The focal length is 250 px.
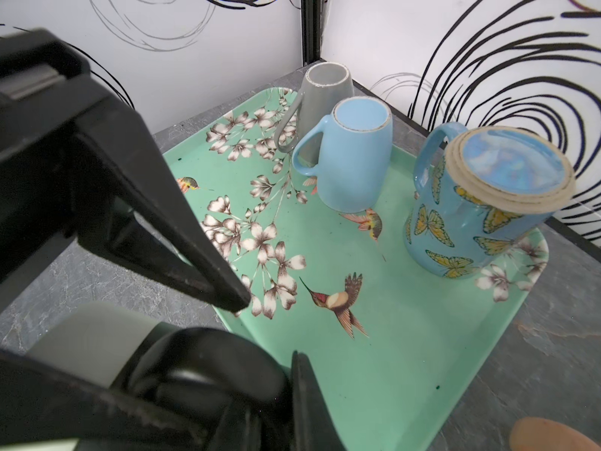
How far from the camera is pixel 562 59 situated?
0.289 metres

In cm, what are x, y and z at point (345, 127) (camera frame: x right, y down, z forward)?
(4.2, -8.9, 25.2)

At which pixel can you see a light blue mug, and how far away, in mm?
[351, 167], 275 mm

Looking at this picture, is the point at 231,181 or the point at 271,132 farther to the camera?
the point at 271,132

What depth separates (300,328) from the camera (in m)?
0.258

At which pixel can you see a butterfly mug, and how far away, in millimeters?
(468, 218), 213 millimeters

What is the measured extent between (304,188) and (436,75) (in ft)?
0.846

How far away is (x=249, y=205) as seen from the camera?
13.35 inches

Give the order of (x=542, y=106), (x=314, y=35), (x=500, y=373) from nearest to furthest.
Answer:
(x=500, y=373), (x=542, y=106), (x=314, y=35)

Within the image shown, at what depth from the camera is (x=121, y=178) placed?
0.066 metres

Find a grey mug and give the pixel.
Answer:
[323,98]

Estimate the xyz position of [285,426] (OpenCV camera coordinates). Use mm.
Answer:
(-5, 52, 71)

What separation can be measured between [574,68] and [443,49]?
0.477ft

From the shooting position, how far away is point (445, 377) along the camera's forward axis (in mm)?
235

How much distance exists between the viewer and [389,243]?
30.5cm

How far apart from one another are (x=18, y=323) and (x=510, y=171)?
1.694 ft

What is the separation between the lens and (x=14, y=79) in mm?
60

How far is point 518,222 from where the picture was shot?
0.652 feet

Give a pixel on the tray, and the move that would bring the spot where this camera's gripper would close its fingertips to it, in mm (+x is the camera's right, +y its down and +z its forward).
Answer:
(409,351), offset (110, 59, 152)

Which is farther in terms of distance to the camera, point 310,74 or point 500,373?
point 310,74

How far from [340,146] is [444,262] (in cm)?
14.7
